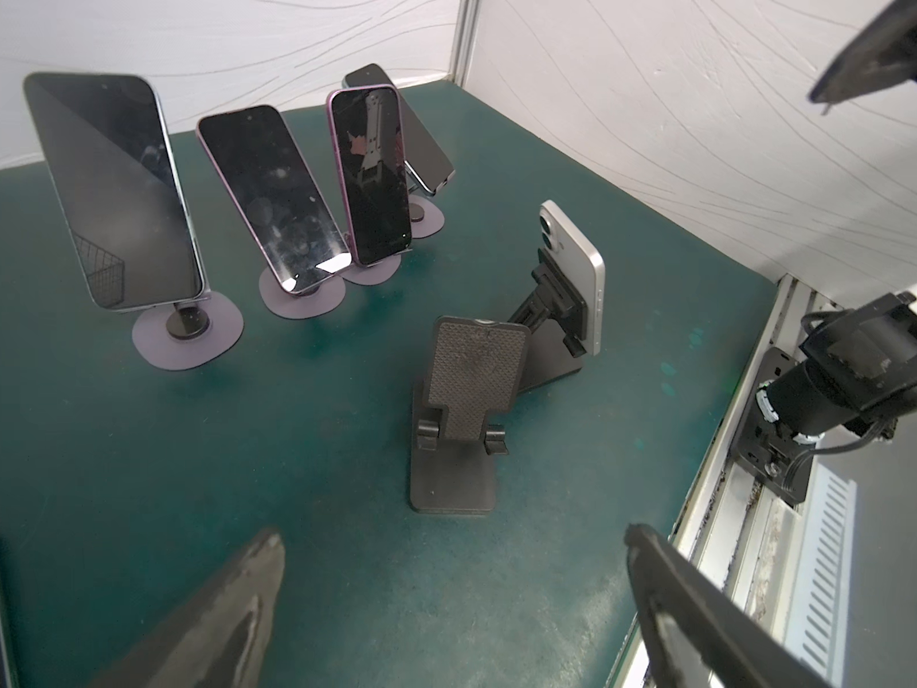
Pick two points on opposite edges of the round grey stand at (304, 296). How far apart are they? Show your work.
Physical size ≈ 8.0 cm
Edges: (259, 290), (339, 302)
Size in the image = √((339 − 259)² + (302 − 290)²) = 81 px
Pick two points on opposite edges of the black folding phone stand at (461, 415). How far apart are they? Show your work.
Physical size ≈ 15.1 cm
Edges: (442, 513), (480, 320)
Size in the image = √((480 − 442)² + (513 − 320)²) = 197 px
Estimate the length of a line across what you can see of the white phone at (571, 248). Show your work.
Physical size ≈ 9.7 cm
Edges: (554, 203), (601, 325)
Size in the image = √((601 − 554)² + (325 − 203)²) = 131 px
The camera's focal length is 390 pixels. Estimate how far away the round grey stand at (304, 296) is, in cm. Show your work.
Depth = focal length × physical size ÷ size in the image = 390 × 8.0 ÷ 81 = 38.5 cm
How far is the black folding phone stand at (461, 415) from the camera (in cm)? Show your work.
Depth = focal length × physical size ÷ size in the image = 390 × 15.1 ÷ 197 = 29.9 cm
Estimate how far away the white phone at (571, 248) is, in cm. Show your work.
Depth = focal length × physical size ÷ size in the image = 390 × 9.7 ÷ 131 = 28.9 cm
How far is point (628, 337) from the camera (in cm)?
46.4
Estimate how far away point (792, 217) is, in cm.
59.1
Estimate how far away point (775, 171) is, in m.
0.579
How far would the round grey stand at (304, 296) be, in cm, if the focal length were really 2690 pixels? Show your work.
Depth = focal length × physical size ÷ size in the image = 2690 × 8.0 ÷ 81 = 265.7 cm
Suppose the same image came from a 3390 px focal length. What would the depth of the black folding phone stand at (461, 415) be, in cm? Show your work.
Depth = focal length × physical size ÷ size in the image = 3390 × 15.1 ÷ 197 = 259.8 cm
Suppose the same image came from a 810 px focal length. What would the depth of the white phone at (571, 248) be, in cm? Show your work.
Depth = focal length × physical size ÷ size in the image = 810 × 9.7 ÷ 131 = 60.0 cm
